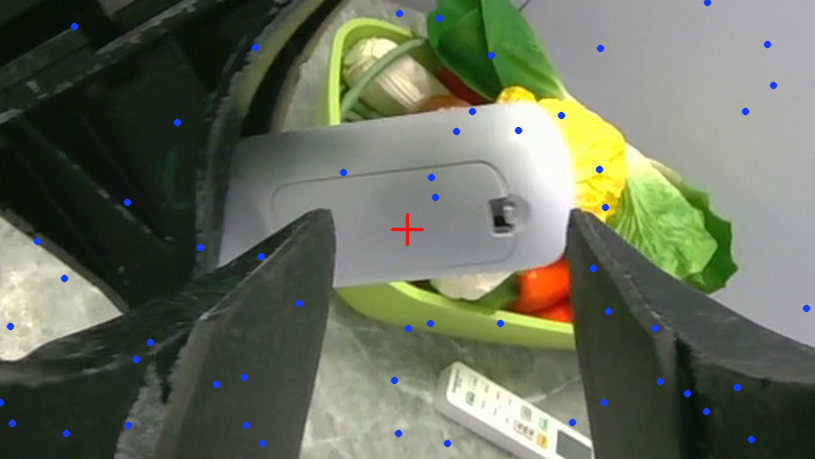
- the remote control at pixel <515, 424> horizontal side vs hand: Right
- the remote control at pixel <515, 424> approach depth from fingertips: 9cm
